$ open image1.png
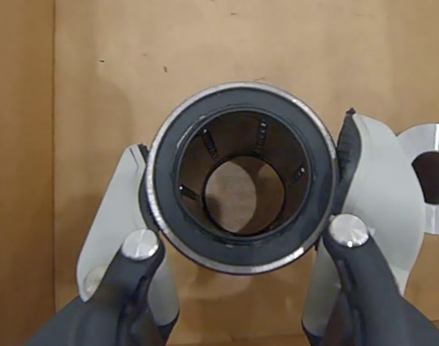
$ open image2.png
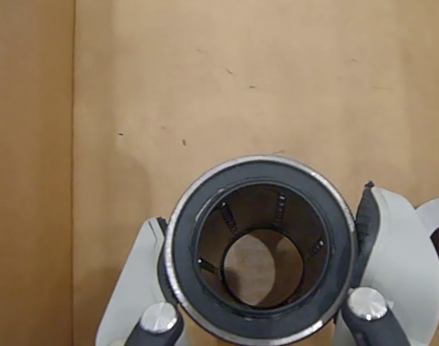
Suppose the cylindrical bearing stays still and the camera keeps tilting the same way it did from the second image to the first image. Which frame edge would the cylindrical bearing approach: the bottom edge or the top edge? The top edge.
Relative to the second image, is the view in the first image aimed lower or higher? Lower.
